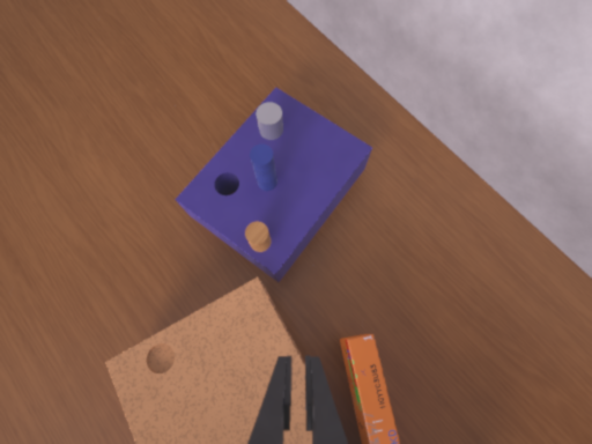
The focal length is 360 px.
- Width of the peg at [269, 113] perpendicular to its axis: 22 millimeters
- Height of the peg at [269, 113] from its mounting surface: 24 millimeters
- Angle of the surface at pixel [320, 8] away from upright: 0°
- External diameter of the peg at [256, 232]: 17 millimeters
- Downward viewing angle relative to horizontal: 72°
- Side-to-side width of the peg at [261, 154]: 17 millimeters
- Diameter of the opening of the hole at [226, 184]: 22 millimeters
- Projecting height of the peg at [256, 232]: 26 millimeters
